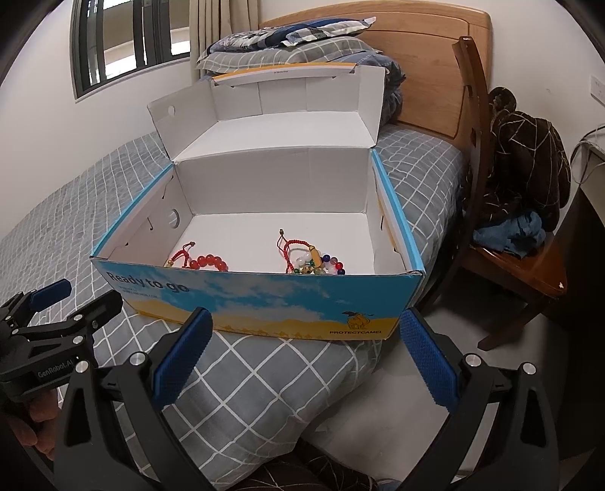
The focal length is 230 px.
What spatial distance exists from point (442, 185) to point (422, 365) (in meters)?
0.526

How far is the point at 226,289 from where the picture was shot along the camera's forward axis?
175mm

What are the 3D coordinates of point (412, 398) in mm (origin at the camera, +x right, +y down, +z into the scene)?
(339, 497, 585)

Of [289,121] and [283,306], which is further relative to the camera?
[289,121]

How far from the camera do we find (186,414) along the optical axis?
0.163 meters

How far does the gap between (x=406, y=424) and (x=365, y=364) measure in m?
0.528

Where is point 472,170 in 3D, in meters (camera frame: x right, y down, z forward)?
(0.402, -0.186, 0.448)

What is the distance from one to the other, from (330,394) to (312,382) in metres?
0.041

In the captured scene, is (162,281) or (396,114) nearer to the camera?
(162,281)

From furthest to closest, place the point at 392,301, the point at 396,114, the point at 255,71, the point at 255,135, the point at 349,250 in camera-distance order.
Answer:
the point at 396,114 > the point at 255,71 > the point at 255,135 > the point at 349,250 > the point at 392,301

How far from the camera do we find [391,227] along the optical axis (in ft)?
0.717

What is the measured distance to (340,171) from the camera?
1.102ft

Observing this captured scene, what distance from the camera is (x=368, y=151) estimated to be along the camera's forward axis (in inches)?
12.16

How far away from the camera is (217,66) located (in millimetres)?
651

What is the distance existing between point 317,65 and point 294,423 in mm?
617

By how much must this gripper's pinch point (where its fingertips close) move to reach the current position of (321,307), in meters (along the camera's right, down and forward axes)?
(0.010, 0.012, 0.054)

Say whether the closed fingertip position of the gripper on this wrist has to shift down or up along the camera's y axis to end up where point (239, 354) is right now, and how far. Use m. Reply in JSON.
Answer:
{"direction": "down", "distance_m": 0.077}

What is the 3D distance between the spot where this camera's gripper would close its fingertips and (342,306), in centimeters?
5.8

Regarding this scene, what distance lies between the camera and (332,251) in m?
0.326

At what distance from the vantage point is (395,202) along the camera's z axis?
20.8 centimetres

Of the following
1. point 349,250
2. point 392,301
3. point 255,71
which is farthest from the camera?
point 255,71

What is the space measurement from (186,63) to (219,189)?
1156 millimetres

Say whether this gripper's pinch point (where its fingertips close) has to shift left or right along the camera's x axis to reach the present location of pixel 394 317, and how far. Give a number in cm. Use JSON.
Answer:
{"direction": "right", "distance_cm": 7.5}

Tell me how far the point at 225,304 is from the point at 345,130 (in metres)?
0.327

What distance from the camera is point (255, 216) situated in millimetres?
395

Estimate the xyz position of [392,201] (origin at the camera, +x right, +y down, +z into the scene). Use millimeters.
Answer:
(82, -44, 215)

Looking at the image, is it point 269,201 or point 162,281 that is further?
point 269,201
